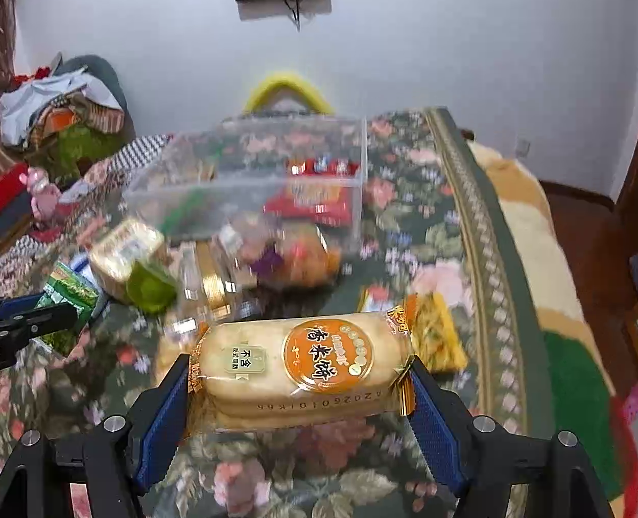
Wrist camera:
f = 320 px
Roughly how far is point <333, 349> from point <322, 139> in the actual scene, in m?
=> 0.338 meters.
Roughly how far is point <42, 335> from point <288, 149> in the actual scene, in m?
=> 0.355 meters.
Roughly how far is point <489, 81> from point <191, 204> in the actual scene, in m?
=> 1.549 meters.
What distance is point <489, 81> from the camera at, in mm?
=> 1194 millimeters.
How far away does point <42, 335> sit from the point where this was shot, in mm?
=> 152 millimeters.
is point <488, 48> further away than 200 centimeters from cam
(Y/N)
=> N.
